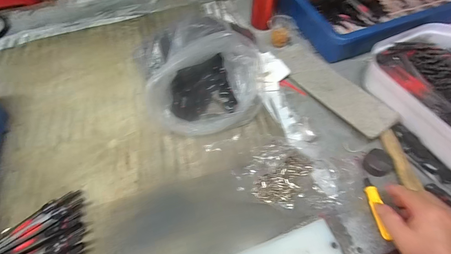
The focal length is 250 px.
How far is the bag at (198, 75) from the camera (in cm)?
45.0
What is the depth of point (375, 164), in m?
0.379
